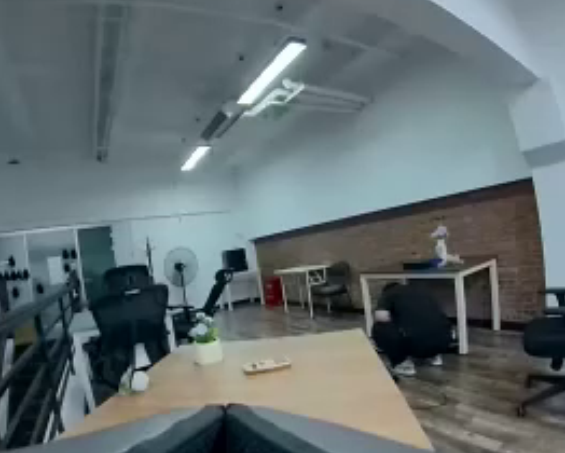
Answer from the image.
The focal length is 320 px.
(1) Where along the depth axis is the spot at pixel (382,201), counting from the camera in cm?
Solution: 399 cm
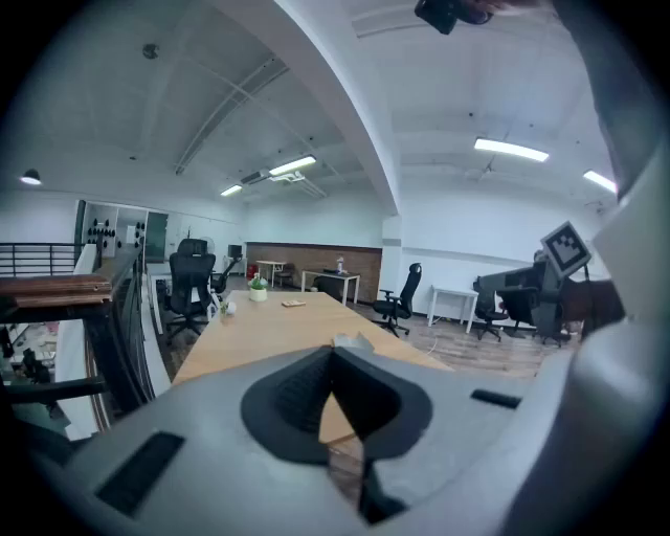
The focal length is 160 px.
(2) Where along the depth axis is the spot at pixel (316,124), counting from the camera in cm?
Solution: 214 cm
